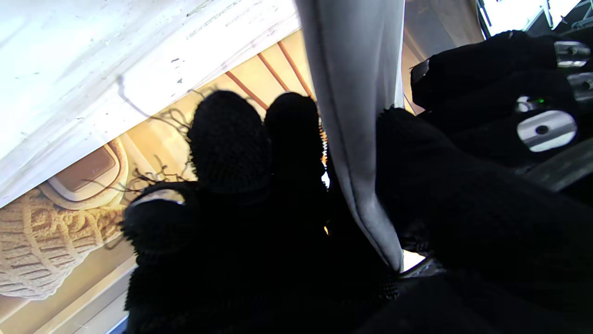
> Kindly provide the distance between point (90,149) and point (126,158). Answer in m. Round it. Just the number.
0.06
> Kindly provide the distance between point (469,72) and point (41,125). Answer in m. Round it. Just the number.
0.35
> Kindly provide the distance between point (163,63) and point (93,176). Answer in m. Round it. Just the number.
0.28
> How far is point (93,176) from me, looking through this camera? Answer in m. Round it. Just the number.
0.44
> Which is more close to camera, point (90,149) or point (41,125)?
point (41,125)
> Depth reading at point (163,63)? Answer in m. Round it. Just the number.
0.30
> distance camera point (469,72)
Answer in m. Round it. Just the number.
0.11
